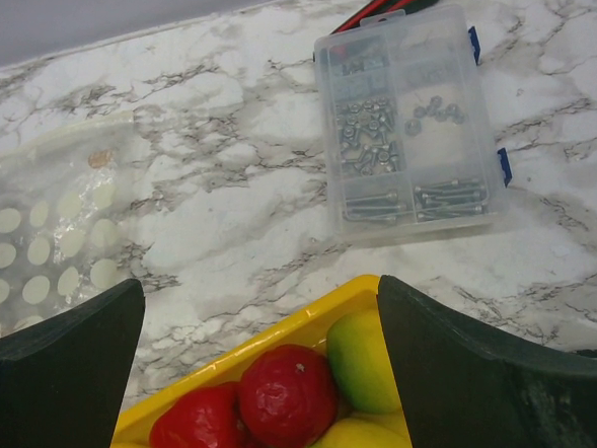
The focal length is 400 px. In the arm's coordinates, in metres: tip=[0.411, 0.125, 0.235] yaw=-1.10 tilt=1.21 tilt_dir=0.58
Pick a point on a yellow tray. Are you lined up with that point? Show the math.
Yellow tray: pixel (307, 325)
Spot straight below the gripper: (331, 327)
Offset right in the picture ≈ -0.017 m
Offset up in the picture ≈ 0.001 m
Picture right, in the arm's axes = (cos(yaw), sin(yaw)) = (cos(-1.10), sin(-1.10)) = (0.454, -0.891)
Picture up, in the arm's axes = (-sin(yaw), cos(yaw)) = (0.891, 0.454)
Move = offset right × picture right + offset up × picture up = -0.017 × (0.454, -0.891) + 0.001 × (0.891, 0.454) = (-0.007, 0.016) m
Goal = tip + move = (0.411, 0.125) + (-0.007, 0.016) = (0.404, 0.141) m
Distance to move = √((-0.007)² + 0.016²) = 0.017 m
Lined up (within 0.02 m)? 0.017 < 0.02, so yes
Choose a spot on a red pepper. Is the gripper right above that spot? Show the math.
Red pepper: pixel (202, 437)
Spot straight below the gripper: (331, 327)
Offset right in the picture ≈ -0.096 m
Offset up in the picture ≈ -0.077 m
Picture right, in the arm's axes = (cos(yaw), sin(yaw)) = (cos(-1.10), sin(-1.10)) = (0.454, -0.891)
Picture up, in the arm's axes = (-sin(yaw), cos(yaw)) = (0.891, 0.454)
Move = offset right × picture right + offset up × picture up = -0.096 × (0.454, -0.891) + (-0.077) × (0.891, 0.454) = (-0.112, 0.051) m
Goal = tip + move = (0.411, 0.125) + (-0.112, 0.051) = (0.299, 0.176) m
Distance to move = √((-0.112)² + 0.051²) = 0.123 m
Lined up (within 0.02 m)? 0.123 ≥ 0.02, so no
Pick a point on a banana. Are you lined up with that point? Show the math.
Banana: pixel (364, 445)
Spot straight below the gripper: (331, 327)
Offset right in the picture ≈ 0.020 m
Offset up in the picture ≈ -0.078 m
Picture right, in the arm's axes = (cos(yaw), sin(yaw)) = (cos(-1.10), sin(-1.10)) = (0.454, -0.891)
Picture up, in the arm's axes = (-sin(yaw), cos(yaw)) = (0.891, 0.454)
Move = offset right × picture right + offset up × picture up = 0.020 × (0.454, -0.891) + (-0.078) × (0.891, 0.454) = (-0.060, -0.053) m
Goal = tip + move = (0.411, 0.125) + (-0.060, -0.053) = (0.351, 0.072) m
Distance to move = √((-0.060)² + (-0.053)²) = 0.080 m
Lined up (within 0.02 m)? 0.080 ≥ 0.02, so no
